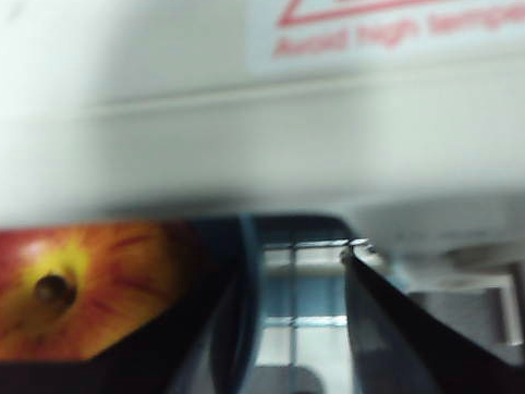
For alignment with the apple, is a left correction of the hand required?
Answer: Yes
